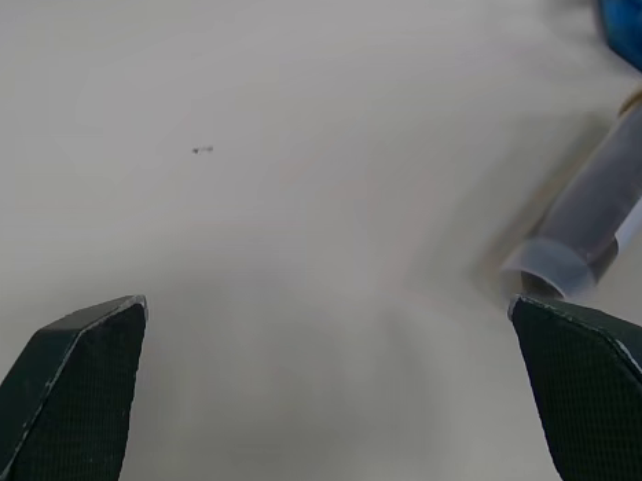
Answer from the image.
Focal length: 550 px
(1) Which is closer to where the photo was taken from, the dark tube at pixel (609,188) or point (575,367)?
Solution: Going with point (575,367).
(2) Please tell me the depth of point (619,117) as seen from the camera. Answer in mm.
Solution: That's 233 mm.
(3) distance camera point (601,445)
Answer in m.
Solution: Estimated at 0.076 m.
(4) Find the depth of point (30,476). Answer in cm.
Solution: Approximately 5.6 cm.
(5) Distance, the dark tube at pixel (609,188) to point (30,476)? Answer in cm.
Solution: I get 19.4 cm.
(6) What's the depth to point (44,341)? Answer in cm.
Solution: 6.9 cm.
